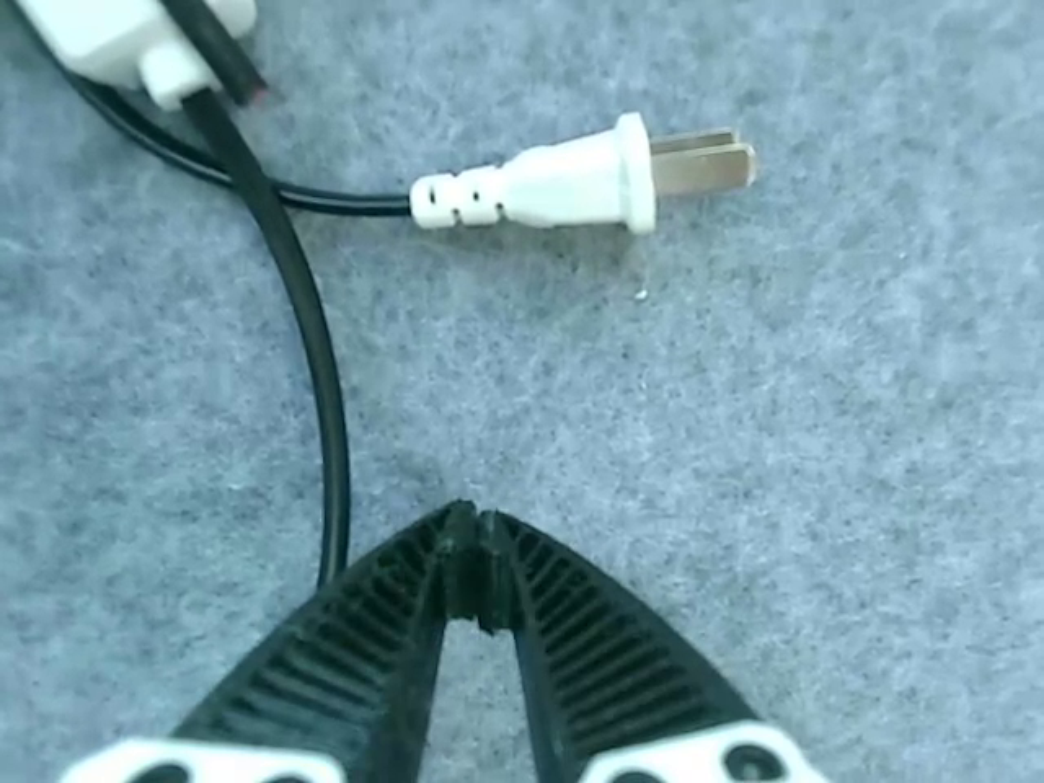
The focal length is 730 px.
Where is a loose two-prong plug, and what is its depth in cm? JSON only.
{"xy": [579, 176], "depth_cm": 11.6}
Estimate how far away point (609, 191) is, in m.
0.115
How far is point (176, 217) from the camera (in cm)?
13.4
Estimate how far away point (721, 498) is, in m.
0.144
